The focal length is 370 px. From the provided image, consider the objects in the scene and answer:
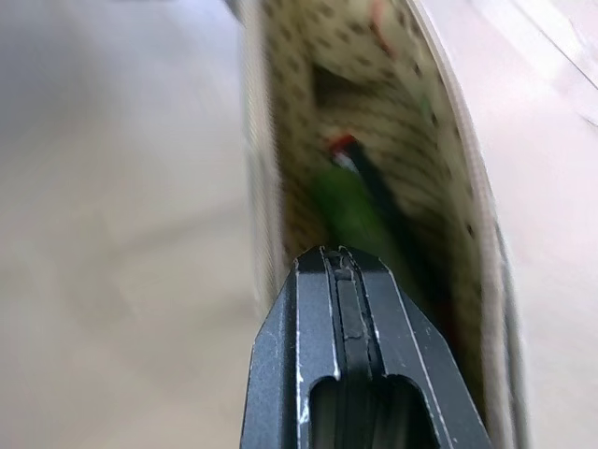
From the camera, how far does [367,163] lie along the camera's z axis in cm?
14.6

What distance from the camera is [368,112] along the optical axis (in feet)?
0.48

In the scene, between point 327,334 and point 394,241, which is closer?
point 327,334

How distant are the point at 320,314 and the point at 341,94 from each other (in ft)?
0.37

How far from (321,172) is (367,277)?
78mm

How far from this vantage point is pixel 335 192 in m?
0.14

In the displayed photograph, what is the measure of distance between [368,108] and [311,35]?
0.04 m

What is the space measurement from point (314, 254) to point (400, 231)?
0.06 metres

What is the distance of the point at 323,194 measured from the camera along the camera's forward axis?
0.461 ft

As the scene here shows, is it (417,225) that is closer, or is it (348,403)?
(348,403)

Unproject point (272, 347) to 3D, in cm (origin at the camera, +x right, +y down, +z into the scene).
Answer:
(-0.4, 2.0, 6.1)

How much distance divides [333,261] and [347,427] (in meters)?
0.03

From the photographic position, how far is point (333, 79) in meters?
0.15

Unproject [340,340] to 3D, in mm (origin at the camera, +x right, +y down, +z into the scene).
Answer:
(8, 20, 62)

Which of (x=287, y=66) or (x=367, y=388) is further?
(x=287, y=66)

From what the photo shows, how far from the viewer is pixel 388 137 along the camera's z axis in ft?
0.47

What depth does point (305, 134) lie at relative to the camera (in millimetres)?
142

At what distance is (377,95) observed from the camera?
5.66 inches

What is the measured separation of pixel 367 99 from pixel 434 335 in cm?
10.8

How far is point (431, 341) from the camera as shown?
2.45 inches

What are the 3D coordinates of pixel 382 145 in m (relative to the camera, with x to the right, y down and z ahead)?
(0.035, -0.031, 0.146)
